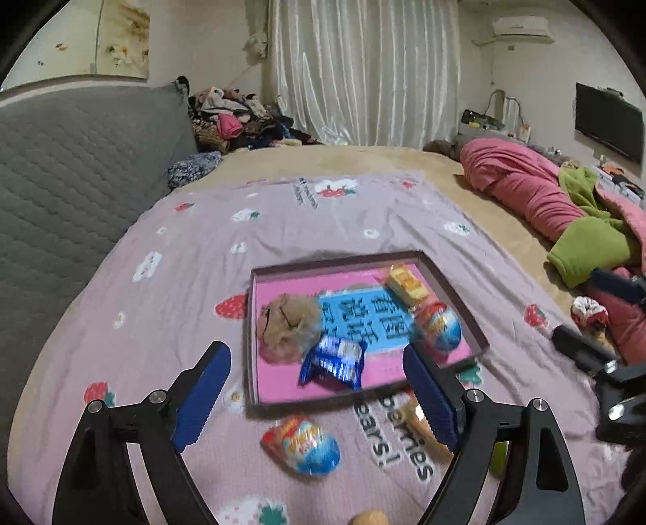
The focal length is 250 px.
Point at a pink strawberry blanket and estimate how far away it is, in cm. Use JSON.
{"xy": [166, 294], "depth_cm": 38.4}
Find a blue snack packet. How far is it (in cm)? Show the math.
Position in the image: (337, 358)
Endpoints: (304, 358), (363, 366)
Size in pixels = √((363 − 304)² + (366 − 358)²) = 60 px
Physical size ≈ 7.0 cm
Distance = focal length × physical size ÷ size in pixels = 250 × 7.0 ÷ 60 = 29.2 cm
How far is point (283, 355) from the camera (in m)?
0.29
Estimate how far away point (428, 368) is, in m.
0.09
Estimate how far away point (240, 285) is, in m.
0.41
